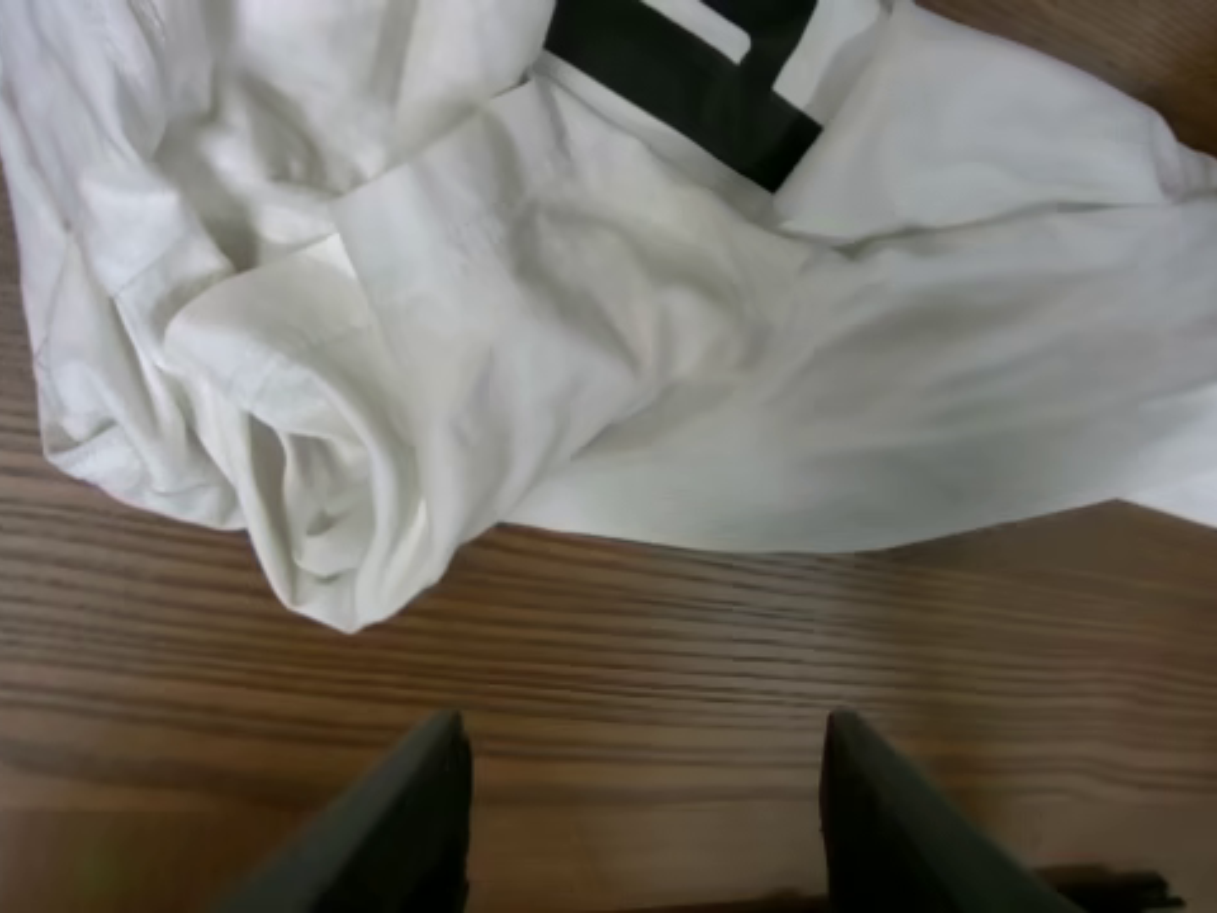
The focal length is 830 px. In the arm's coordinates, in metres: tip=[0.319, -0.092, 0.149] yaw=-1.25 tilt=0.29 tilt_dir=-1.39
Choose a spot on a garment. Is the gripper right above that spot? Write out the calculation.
Garment: at (434, 305)
Spot straight below the gripper: (515, 393)
Gap right in the image ≈ -0.016 m
Gap up in the image ≈ 0.023 m
Image right, in the arm's axes = (cos(yaw), sin(yaw)) = (cos(-1.25), sin(-1.25)) = (0.315, -0.949)
Image up, in the arm's axes = (-sin(yaw), cos(yaw)) = (0.949, 0.315)
Move = gap right × image right + gap up × image up = -0.016 × (0.315, -0.949) + 0.023 × (0.949, 0.315) = (0.017, 0.022) m
Goal = tip + move = (0.319, -0.092) + (0.017, 0.022) = (0.336, -0.070) m
Distance to move = √(0.017² + 0.022²) = 0.028 m
Lined up (within 0.02 m)? 0.028 ≥ 0.02, so no
